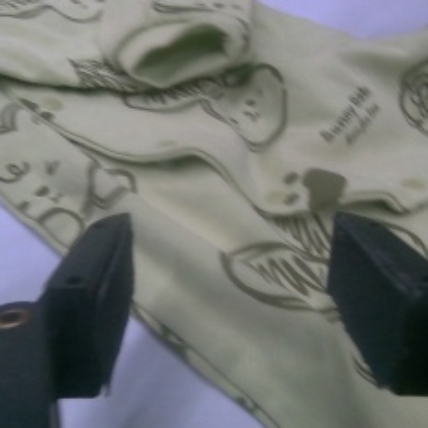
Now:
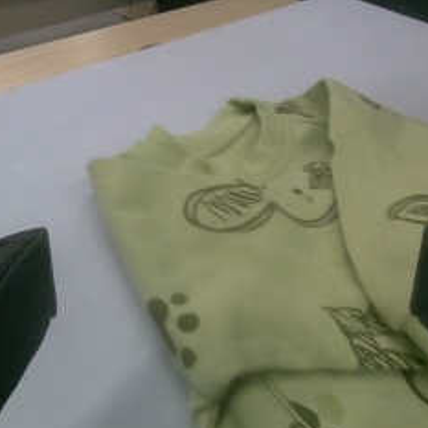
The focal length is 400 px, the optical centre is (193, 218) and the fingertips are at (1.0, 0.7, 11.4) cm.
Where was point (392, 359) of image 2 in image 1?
[107, 81]
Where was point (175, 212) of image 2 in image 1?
out of view
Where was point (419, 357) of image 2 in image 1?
[134, 85]
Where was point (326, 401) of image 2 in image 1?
[49, 101]
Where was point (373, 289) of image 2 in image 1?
[104, 45]
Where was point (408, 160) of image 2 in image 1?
out of view
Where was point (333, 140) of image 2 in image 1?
out of view
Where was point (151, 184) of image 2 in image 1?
out of view
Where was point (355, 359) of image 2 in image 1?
[77, 78]
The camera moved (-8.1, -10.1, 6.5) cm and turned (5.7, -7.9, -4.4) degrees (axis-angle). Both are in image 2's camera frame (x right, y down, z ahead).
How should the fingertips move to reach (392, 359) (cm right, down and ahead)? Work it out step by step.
Same point in image 1: (107, 81)
Lens distortion: small
Corrected for the turn = (107, 81) rotated by (-5.7, 7.9, 4.4) degrees = (174, 122)
Disparity in y = 122 - 359 = -237 px
Pixels from centre = 122 - 218 = -96 px
Depth = (focal length * move down - pixels from centre * move ahead) / disparity = (400 * (-10.1) - (-96) * 6.5) / (-237) = (-4040 - (-624)) / (-237) = -3416 / (-237) = 14.4 cm
Right of the camera = (x - centre x) * depth / focal length = (392 - 193) * 14.4 / 400 = 7.2 cm
Down from the camera = (y - centre y) * depth / focal length = (359 - 218) * 14.4 / 400 = 5.1 cm
Offset = (right, down, depth) - fingertips = (7.2, 5.1, 14.4) - (1.0, 0.7, 11.4) = (6.2, 4.4, 3.0) cm
If I closed now, would that point be between the fingertips? no
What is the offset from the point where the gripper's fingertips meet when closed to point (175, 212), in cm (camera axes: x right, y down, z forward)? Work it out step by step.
Same point in image 1: out of view, so can't triangulate
Depth ~ 17.6 cm
Right of the camera = (x - centre x) * depth / focal length = (175 - 193) * 17.6 / 400 = -0.8 cm
Down from the camera = (y - centre y) * depth / focal length = (212 - 218) * 17.6 / 400 = -0.3 cm
Offset = (right, down, depth) - fingertips = (-0.8, -0.3, 17.6) - (1.0, 0.7, 11.4) = (-1.8, -1.0, 6.2) cm
If I closed now, would that point be between the fingertips? no
